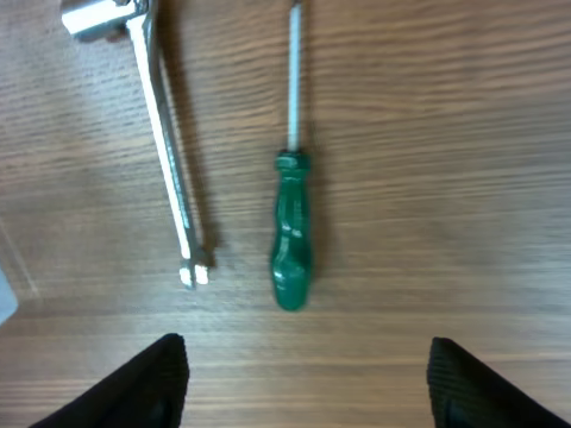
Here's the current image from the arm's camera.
Where would you grab the metal socket wrench @ (94,18), its left or right side, to pull it out toward the nearest side edge of the image?
A. left
B. right

A

If the metal socket wrench @ (94,18) drifted to the right in the image, would it gain clearance from the green screwdriver @ (293,251)?
A. no
B. yes

A

